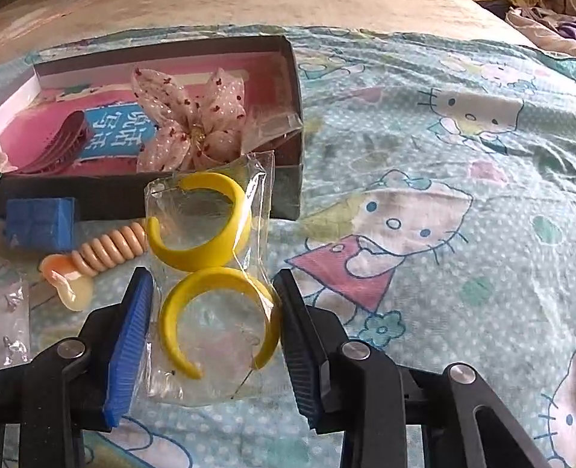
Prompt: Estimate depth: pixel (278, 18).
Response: 50.4 cm.

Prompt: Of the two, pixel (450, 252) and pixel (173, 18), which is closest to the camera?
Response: Pixel (450, 252) is closest.

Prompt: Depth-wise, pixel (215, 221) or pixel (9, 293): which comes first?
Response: Pixel (215, 221).

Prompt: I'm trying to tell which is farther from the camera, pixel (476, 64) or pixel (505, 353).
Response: The farther one is pixel (476, 64).

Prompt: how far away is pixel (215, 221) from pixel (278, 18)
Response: About 50.5 cm.

